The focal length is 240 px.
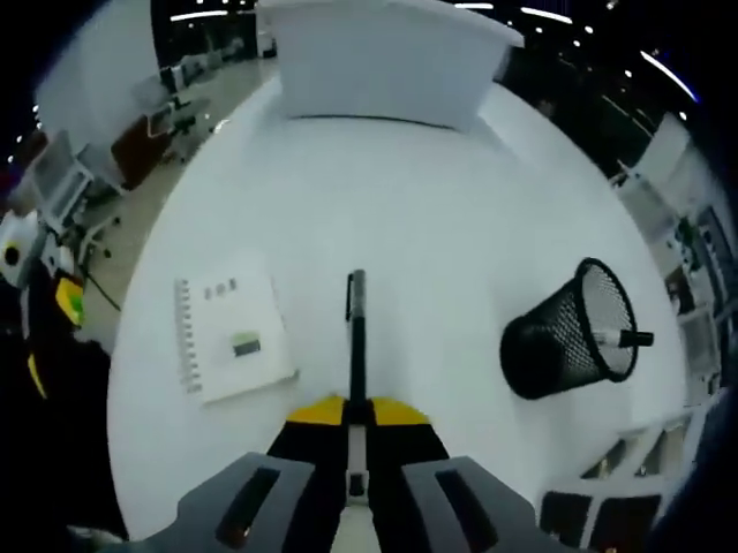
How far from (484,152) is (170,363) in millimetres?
516

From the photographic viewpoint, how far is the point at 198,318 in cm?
15.8

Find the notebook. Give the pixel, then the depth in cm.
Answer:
(231, 338), 15.5 cm

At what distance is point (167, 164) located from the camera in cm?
154.9

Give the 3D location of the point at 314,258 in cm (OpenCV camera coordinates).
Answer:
(-4.1, -2.3, 20.8)

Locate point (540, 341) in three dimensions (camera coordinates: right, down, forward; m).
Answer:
(0.128, 0.041, 0.138)

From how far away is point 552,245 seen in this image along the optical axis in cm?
24.9

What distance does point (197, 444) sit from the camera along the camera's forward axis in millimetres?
124

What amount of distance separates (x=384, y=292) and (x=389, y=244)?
0.162 ft

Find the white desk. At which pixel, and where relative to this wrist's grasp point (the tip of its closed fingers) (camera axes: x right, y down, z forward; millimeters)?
[438,230], offset (66, -110, 108)

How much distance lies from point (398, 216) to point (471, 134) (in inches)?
12.43

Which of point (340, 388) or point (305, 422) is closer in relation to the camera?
point (305, 422)

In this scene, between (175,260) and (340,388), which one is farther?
(175,260)

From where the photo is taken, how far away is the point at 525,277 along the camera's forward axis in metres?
0.219

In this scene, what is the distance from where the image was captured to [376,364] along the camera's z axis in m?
0.169

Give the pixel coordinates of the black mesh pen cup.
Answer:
(571, 328)

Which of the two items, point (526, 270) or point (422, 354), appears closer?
point (422, 354)

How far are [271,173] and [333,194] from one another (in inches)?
3.62

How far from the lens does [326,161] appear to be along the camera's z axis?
28.2cm

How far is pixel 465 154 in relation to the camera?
0.326m

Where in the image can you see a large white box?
(386, 58)
